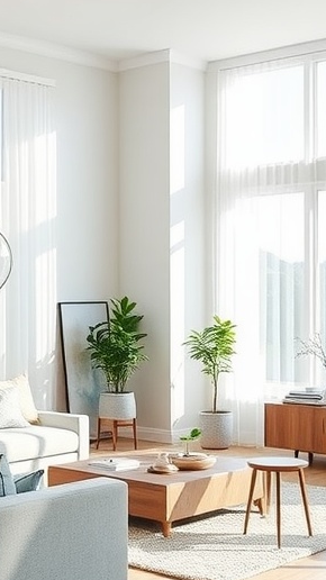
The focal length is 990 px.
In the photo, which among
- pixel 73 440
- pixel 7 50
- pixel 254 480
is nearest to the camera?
pixel 254 480

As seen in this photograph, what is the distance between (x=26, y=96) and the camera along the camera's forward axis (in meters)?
8.45

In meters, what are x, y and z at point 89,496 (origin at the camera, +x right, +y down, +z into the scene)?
(-0.29, 0.82, 3.92)

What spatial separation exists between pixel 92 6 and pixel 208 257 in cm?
282

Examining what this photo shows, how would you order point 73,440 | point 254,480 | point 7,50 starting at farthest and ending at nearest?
1. point 7,50
2. point 73,440
3. point 254,480

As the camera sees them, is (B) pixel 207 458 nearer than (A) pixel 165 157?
Yes

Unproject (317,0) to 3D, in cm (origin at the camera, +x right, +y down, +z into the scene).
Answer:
(113, -213, 739)

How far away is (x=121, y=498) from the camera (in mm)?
4071

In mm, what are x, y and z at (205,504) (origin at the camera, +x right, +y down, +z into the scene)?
(238, 1217, 5669)

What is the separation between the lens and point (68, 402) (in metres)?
8.78

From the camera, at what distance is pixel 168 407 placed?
901cm

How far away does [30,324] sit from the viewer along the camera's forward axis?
8484 millimetres

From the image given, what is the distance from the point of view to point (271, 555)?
16.7ft

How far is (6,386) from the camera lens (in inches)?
284

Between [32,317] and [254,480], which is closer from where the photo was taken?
[254,480]

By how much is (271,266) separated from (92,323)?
5.55 feet

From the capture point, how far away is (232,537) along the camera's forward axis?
17.9ft

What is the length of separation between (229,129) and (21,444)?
398 cm

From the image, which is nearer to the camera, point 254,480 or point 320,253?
point 254,480

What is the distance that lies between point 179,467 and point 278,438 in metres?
2.43

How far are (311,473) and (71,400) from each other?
2.24 meters

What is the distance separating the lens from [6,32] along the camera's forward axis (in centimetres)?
821

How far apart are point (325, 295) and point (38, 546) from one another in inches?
209
